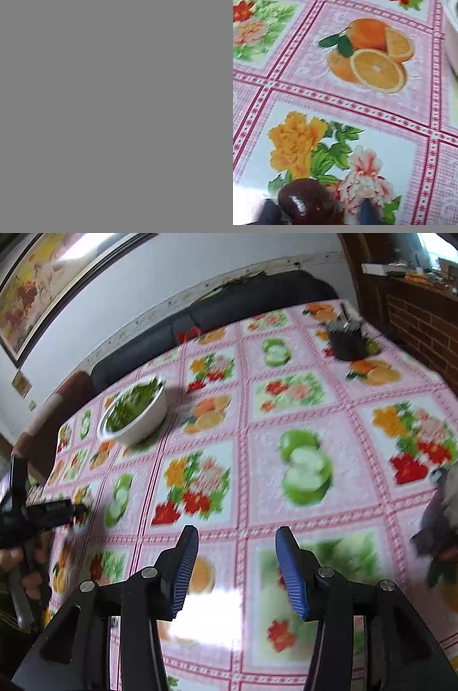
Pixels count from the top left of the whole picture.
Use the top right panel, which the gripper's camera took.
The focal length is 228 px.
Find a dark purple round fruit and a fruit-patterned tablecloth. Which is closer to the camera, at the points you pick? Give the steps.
Dark purple round fruit: at (306, 203), depth ≈ 10.5 cm
Fruit-patterned tablecloth: at (365, 133), depth ≈ 14.3 cm
Comparison: 10.5 < 14.3
Closer to the camera: dark purple round fruit
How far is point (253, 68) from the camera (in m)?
0.166
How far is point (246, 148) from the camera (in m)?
0.139
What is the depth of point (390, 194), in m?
0.127
